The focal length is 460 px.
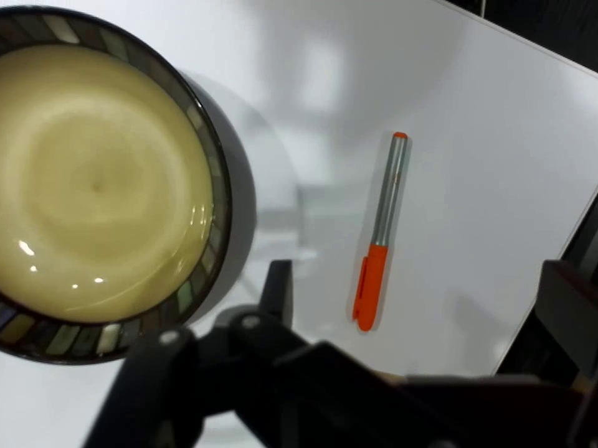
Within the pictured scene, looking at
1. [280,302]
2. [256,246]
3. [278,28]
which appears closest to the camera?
[280,302]

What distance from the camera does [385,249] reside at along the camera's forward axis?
316 mm

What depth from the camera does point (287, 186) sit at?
0.32 m

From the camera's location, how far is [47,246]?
31.0cm

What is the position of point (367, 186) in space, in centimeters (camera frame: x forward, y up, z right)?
(31.3, 2.6, 4.7)

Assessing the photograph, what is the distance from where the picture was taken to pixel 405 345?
33.9cm

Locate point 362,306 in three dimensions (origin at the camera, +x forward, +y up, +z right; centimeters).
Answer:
(32.8, -6.0, 4.6)

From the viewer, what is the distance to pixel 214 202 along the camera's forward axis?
0.28m

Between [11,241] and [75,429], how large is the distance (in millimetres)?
161

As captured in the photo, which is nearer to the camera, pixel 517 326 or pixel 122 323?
pixel 122 323

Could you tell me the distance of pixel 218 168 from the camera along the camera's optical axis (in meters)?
0.26

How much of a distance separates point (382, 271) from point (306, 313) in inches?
2.53

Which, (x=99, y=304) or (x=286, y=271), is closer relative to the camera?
(x=286, y=271)

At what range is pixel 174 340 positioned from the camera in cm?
10.8

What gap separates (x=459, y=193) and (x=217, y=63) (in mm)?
183

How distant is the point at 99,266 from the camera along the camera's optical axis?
1.026 feet

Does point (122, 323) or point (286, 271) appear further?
point (122, 323)

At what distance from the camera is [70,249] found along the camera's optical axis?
312mm

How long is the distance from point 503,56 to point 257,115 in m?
0.17

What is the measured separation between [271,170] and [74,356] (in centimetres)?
16.7

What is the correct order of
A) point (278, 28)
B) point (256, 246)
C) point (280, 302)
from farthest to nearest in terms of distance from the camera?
point (256, 246) > point (278, 28) > point (280, 302)

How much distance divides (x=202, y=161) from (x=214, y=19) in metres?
0.09

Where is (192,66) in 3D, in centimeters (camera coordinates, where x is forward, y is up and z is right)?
(30.0, 10.1, -6.8)
